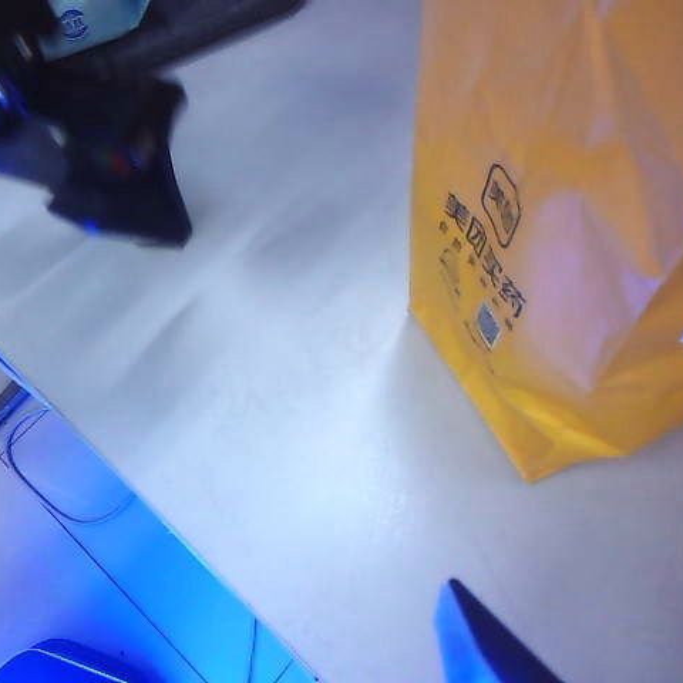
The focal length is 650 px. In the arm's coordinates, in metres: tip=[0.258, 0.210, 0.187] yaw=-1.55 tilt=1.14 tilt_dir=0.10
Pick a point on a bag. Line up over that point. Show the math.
Bag: at (565, 228)
Spot straight below the gripper: below the image
Error right in the image ~ 0.079 m
Error up in the image ~ 0.087 m
Image right, in the arm's axes = (cos(yaw), sin(yaw)) = (cos(-1.55), sin(-1.55)) = (0.021, -1.000)
Image up, in the arm's axes = (-sin(yaw), cos(yaw)) = (1.000, 0.021)
Move = error right * image right + error up * image up = 0.079 * (0.021, -1.000) + 0.087 * (1.000, 0.021) = (0.089, -0.077) m
New position = tip + move = (0.258, 0.210) + (0.089, -0.077) = (0.347, 0.133) m
Length of the move = sqrt(0.089**2 + (-0.077)**2) = 0.118 m
Lined up before the move (within 0.02 m)? 0.118 >= 0.02, so no
